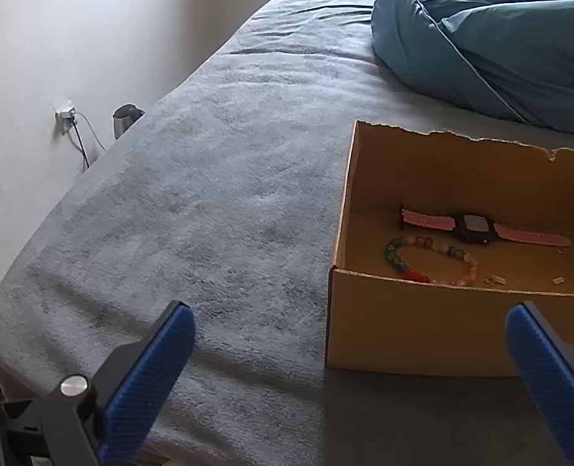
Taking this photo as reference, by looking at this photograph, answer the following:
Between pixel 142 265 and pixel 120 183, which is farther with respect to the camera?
pixel 120 183

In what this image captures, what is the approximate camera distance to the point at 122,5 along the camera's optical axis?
1269 millimetres

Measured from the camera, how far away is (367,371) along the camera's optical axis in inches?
11.26

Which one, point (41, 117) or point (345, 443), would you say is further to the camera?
point (41, 117)

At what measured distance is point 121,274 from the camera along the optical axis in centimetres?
37.3

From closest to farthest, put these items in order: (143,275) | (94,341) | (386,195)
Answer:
(94,341) < (143,275) < (386,195)

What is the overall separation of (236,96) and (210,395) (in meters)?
0.527

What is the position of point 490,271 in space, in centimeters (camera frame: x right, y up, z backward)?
(20.7, -4.3, -35.9)

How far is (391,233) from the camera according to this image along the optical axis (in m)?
0.406

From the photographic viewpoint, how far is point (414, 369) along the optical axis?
0.271m

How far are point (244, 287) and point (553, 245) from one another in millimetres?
347

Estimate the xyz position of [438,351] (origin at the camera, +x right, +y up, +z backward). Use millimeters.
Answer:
(104, -85, -249)

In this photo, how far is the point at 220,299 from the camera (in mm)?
345

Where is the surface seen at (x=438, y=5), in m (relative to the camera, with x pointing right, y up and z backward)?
(0.304, 0.475, -0.660)

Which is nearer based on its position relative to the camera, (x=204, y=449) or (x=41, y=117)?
(x=204, y=449)

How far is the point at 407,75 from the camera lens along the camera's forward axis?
68.5cm

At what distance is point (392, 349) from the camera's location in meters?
0.258

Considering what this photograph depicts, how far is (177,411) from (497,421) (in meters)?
0.244

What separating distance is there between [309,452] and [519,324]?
20.3 cm

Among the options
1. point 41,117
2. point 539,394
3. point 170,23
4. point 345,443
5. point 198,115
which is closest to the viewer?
point 539,394

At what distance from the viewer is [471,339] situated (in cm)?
23.4

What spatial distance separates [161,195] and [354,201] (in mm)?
235

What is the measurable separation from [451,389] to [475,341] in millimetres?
59
